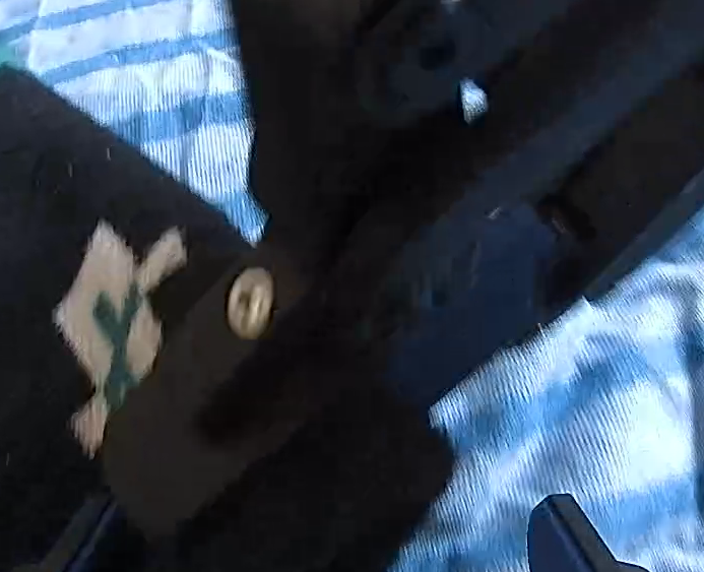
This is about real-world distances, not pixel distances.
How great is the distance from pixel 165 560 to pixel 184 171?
0.118 meters

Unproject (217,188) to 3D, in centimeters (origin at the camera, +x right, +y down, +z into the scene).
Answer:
(-4.1, -3.0, 18.7)

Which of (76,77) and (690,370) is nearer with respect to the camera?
(690,370)

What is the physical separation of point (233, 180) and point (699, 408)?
15.4cm

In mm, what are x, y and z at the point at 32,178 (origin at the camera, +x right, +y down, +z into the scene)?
(-96, -34, 170)

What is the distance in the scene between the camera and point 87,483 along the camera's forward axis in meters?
0.136

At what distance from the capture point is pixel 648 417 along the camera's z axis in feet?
0.512

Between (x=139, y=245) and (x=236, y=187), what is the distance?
1.67 inches

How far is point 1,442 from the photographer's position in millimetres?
140

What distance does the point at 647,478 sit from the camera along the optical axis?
14.8 cm

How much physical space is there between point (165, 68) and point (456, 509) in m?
0.174

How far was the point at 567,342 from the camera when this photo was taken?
0.167 m

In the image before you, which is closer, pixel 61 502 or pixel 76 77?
pixel 61 502

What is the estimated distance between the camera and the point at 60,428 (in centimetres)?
14.2

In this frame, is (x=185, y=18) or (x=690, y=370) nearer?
(x=690, y=370)

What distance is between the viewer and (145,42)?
21.4 centimetres

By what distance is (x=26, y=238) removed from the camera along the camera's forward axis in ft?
0.531

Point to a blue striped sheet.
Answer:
[695,302]
